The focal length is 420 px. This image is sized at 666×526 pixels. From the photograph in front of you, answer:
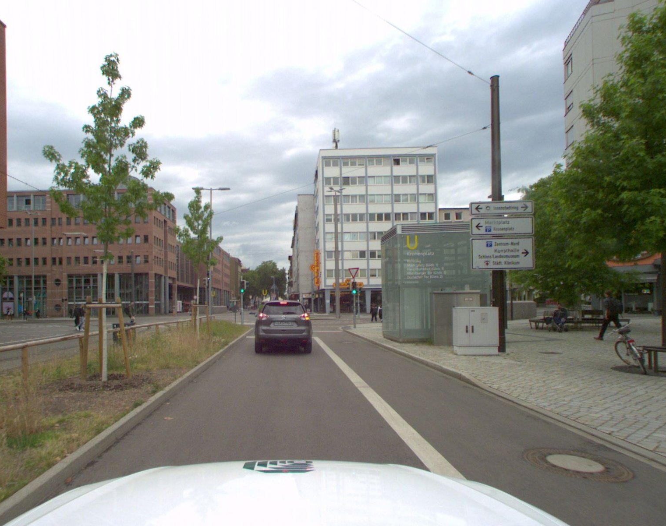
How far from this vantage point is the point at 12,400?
4.48 meters

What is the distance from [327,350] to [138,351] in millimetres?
6390

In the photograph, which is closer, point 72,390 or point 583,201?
point 72,390

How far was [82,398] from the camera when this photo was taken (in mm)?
5963

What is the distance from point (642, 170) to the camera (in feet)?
30.2

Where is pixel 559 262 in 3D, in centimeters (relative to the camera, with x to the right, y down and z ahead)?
(1000, 9, 2101)

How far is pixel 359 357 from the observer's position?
12469mm

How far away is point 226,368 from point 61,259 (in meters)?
71.1

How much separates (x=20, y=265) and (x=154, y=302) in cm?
2228

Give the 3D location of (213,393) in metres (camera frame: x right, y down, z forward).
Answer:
(-2.13, 2.25, 7.07)

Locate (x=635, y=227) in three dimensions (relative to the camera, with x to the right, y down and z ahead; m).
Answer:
(5.85, -0.63, 9.44)

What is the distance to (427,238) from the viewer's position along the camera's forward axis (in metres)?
16.6

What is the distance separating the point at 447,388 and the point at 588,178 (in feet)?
18.2

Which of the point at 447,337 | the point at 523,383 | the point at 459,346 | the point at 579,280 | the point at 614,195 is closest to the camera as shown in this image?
the point at 523,383

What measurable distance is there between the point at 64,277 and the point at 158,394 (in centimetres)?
6863

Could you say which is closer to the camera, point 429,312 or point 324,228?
point 429,312

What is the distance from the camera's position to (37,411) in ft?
14.3

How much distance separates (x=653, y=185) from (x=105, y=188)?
34.2ft

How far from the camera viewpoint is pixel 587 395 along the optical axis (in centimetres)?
721

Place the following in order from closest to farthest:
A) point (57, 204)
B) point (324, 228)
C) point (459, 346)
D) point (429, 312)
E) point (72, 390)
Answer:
point (72, 390) → point (57, 204) → point (459, 346) → point (429, 312) → point (324, 228)

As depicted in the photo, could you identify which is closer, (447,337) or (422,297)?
(447,337)

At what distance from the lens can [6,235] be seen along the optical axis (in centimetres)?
6155

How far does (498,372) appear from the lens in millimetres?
9281
